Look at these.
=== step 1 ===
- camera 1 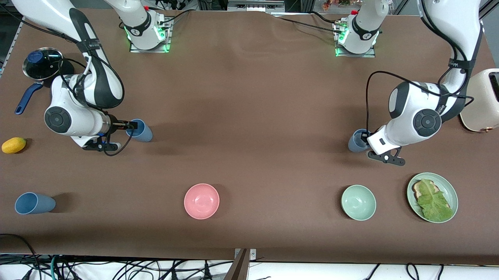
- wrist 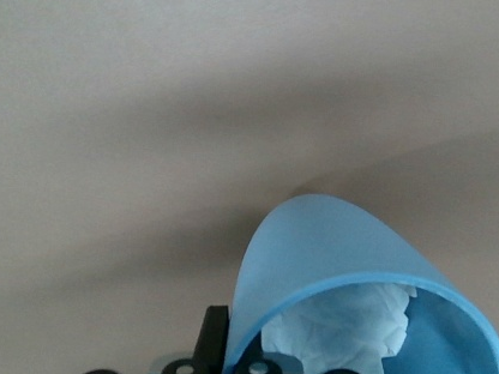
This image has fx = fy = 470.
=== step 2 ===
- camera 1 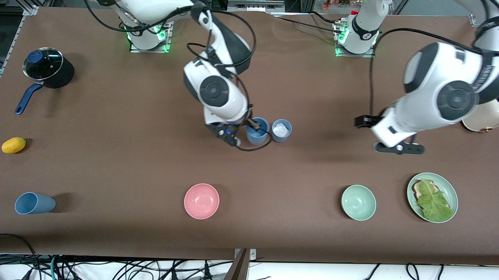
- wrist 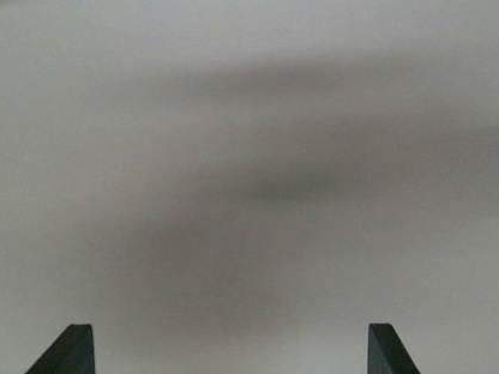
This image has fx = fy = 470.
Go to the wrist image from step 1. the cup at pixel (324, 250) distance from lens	0.139 meters
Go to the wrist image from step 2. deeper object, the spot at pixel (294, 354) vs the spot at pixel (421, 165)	the spot at pixel (294, 354)
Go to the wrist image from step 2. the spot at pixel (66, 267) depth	0.499 meters
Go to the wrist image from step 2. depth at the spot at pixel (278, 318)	0.511 meters
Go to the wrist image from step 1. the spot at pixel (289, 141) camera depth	0.240 meters
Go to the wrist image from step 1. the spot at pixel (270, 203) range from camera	0.251 meters
